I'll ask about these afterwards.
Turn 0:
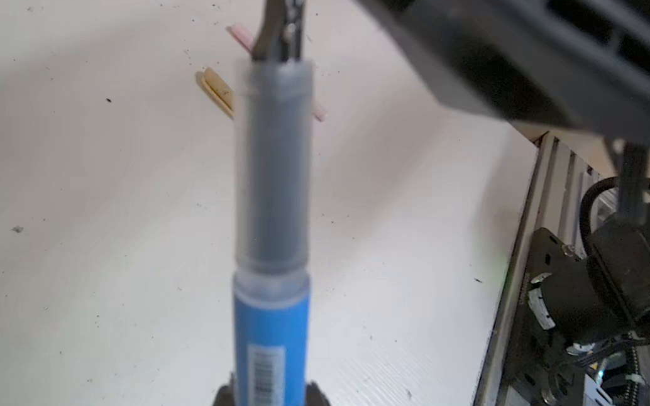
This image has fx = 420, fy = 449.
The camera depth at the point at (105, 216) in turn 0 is 0.28 m.
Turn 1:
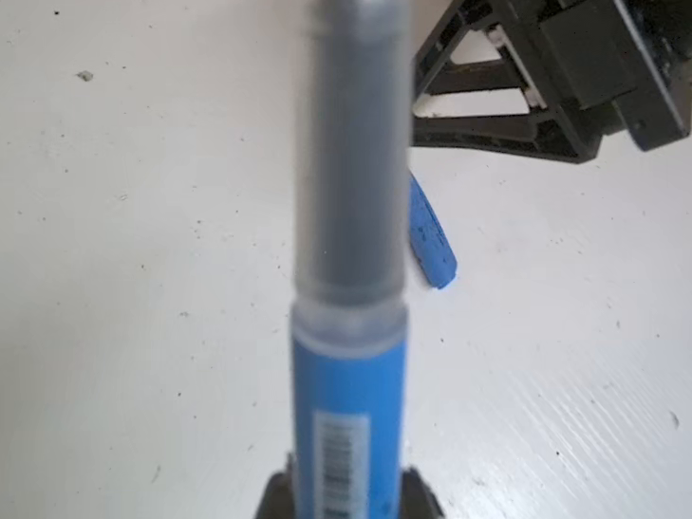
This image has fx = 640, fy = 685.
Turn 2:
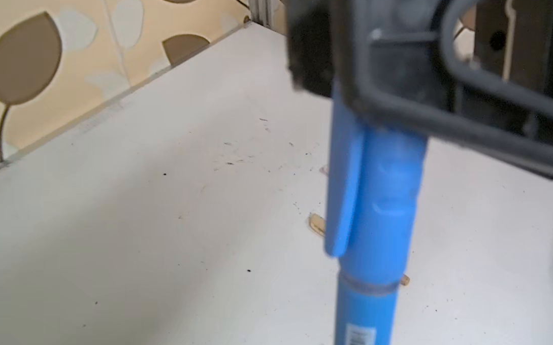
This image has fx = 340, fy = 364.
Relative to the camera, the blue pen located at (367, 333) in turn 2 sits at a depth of 0.06 m.
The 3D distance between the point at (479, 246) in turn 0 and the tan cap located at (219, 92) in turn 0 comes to 0.30 m.
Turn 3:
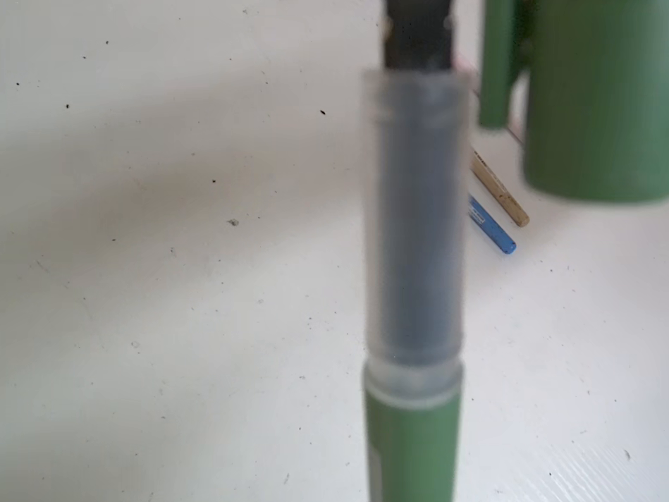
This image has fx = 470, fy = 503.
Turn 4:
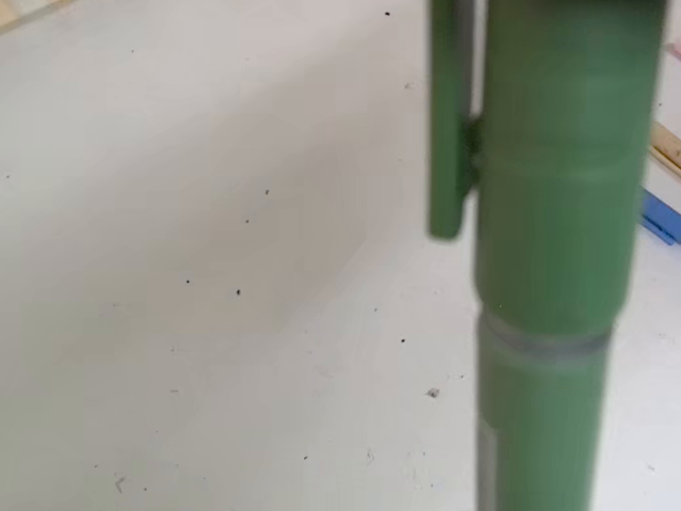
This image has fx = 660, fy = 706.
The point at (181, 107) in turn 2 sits 0.58 m from the camera.
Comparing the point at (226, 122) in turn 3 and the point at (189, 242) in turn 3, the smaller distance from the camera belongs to the point at (189, 242) in turn 3.
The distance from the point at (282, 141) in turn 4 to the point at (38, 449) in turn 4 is 0.19 m.
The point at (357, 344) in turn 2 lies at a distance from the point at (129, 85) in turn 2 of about 0.64 m.
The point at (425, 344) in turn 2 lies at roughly 0.32 m from the camera.
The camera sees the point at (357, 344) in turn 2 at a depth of 0.06 m.
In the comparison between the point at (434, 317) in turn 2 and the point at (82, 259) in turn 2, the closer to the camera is the point at (434, 317) in turn 2.
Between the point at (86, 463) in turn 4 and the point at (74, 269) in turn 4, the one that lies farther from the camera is the point at (74, 269) in turn 4.
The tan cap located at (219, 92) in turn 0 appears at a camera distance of 0.38 m.
